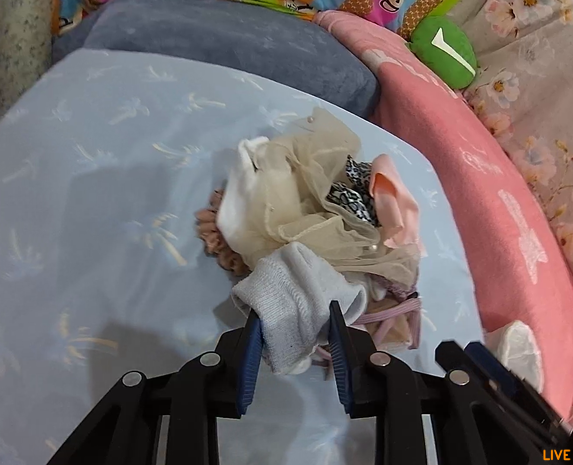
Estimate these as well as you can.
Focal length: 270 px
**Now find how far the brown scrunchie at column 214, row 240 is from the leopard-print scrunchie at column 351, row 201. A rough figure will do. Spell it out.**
Ten centimetres

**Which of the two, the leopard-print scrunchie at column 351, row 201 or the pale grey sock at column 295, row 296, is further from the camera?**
The leopard-print scrunchie

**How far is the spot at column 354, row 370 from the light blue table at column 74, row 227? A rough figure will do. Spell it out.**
Twenty centimetres

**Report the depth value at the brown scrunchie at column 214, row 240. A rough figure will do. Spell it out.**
Eighteen centimetres

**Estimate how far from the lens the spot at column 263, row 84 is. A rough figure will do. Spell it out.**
Thirty-three centimetres

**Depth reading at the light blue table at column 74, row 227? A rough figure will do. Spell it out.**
Fifteen centimetres

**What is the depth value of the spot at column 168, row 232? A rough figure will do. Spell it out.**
Eighteen centimetres

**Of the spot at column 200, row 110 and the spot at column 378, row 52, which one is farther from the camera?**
The spot at column 378, row 52

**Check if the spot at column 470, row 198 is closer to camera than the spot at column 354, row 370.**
No

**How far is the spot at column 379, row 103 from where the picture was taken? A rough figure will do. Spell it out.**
Sixty-two centimetres

